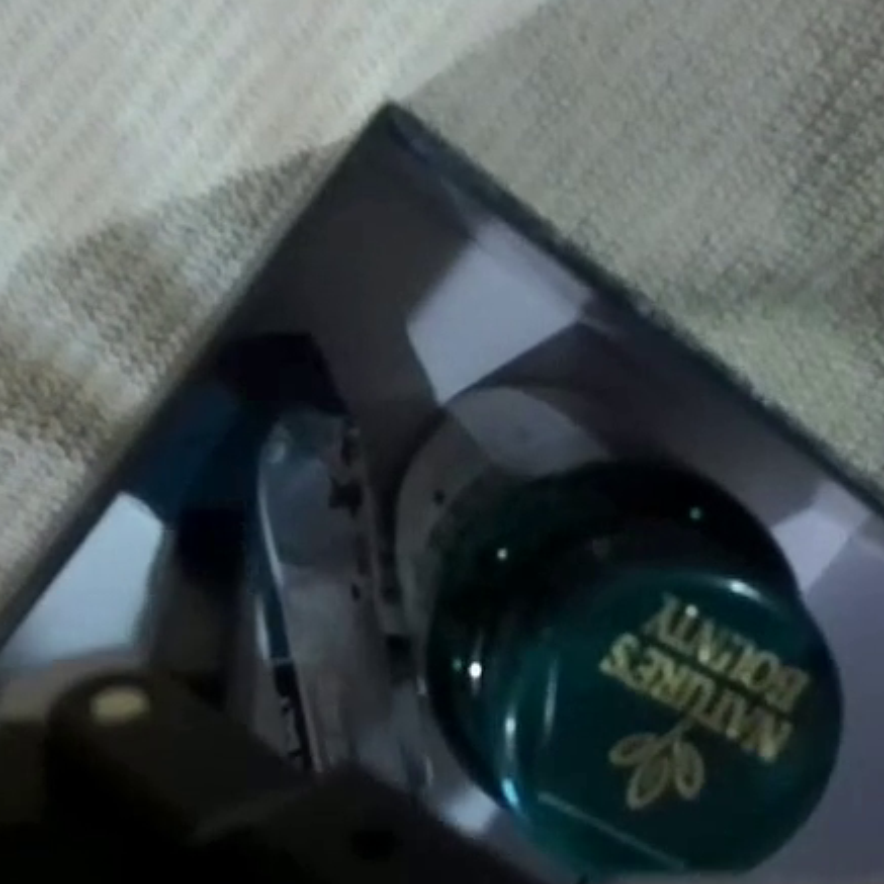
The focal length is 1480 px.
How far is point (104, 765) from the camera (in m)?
0.108
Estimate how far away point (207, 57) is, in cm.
25.4
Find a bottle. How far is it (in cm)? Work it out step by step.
Position in the image: (632, 696)
Endpoints: (435, 717), (777, 546)
Span in the image = √((777 - 435)² + (717 - 546)²) = 382 px
True span ≈ 4.6 cm
Distance from the camera = focal length × true span / span in the image = 1480 × 4.6 / 382 = 17.8 cm
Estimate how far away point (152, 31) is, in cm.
25.3
